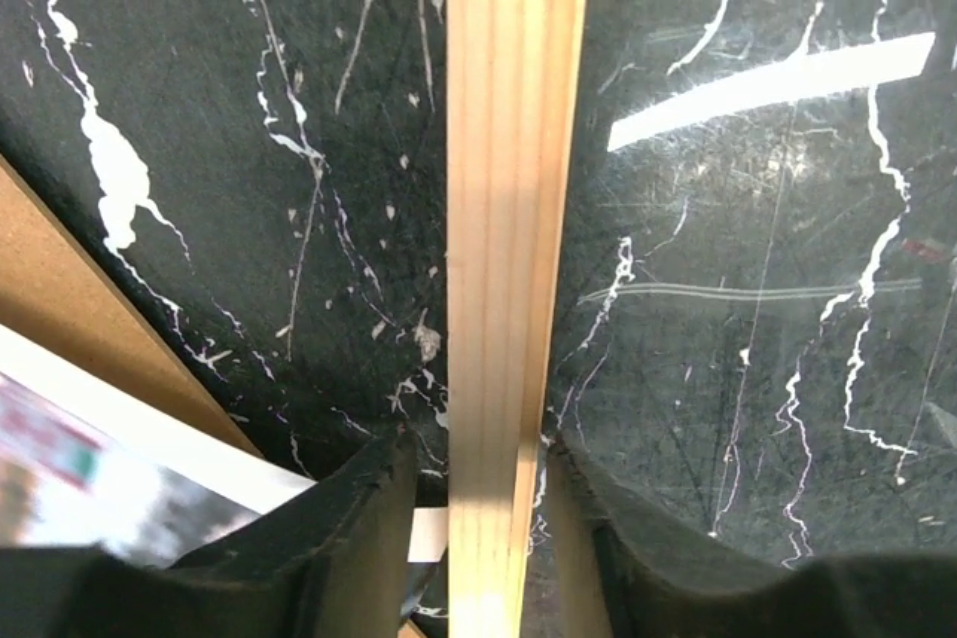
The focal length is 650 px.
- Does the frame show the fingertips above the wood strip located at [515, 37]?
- No
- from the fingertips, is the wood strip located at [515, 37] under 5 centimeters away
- No
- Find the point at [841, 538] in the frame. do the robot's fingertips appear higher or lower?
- Higher
